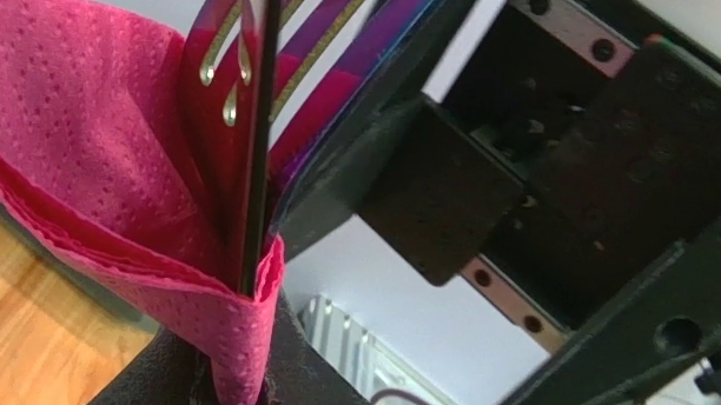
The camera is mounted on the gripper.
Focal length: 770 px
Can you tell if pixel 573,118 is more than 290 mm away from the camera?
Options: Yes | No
No
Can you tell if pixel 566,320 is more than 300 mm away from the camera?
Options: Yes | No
No
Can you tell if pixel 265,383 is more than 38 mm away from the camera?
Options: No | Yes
Yes
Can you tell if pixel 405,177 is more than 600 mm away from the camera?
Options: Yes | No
No
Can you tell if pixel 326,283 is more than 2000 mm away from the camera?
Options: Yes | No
No
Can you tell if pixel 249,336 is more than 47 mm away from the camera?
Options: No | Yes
Yes
